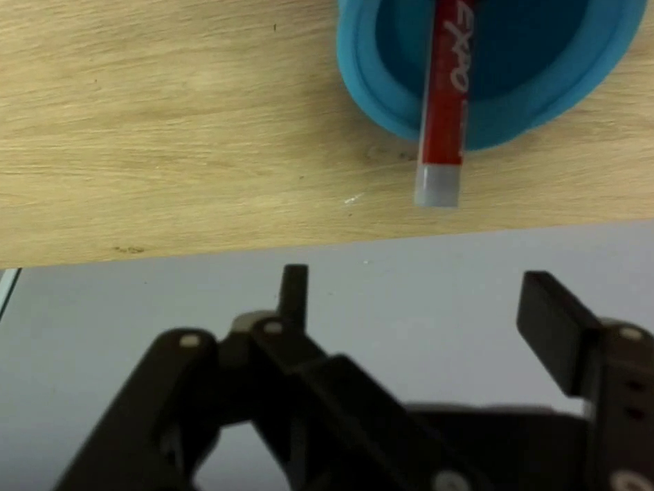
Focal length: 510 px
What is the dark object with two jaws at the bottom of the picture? It is a black mechanical gripper.
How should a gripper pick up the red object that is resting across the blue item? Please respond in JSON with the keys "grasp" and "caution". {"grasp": "Close the jaws gently across the narrow width of the barrel.", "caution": "Avoid pushing against the blue item while approaching and lifting."}
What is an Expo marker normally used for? Writing on whiteboards
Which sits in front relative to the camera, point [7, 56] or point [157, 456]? Point [157, 456].
